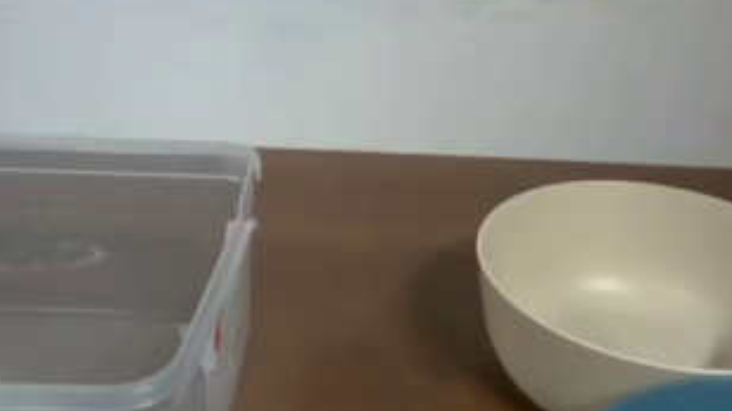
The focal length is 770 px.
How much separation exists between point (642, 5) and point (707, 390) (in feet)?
1.217

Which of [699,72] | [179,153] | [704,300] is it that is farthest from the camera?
[699,72]

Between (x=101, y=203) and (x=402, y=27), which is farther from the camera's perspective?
(x=402, y=27)

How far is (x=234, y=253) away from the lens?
0.304 metres

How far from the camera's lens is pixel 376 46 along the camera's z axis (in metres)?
0.603

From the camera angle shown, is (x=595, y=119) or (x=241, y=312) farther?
(x=595, y=119)

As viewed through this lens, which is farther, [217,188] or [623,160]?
[623,160]

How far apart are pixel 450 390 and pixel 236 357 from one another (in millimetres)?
104

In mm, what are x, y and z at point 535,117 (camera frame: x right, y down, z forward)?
(134, -69, 614)

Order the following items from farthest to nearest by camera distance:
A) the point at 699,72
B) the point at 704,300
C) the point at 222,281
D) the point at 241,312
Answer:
the point at 699,72 > the point at 704,300 > the point at 241,312 > the point at 222,281

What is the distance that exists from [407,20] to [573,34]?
0.124 meters

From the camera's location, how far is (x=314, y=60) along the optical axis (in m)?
0.612

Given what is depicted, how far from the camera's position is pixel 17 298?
42.3 cm

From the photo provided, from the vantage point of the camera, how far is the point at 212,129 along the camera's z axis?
64.4 centimetres

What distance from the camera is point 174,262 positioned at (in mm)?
408

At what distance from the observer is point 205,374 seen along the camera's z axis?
26.5 centimetres

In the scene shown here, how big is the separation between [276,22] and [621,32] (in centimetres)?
25.8

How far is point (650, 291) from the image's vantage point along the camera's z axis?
42.7cm

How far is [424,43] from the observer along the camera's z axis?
23.58 inches

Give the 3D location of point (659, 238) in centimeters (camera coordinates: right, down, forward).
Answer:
(16.2, 1.9, 42.3)

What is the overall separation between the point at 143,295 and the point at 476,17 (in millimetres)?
323

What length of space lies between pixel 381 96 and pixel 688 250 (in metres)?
0.283

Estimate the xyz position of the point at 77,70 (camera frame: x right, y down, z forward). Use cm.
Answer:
(-23.1, -10.8, 62.7)
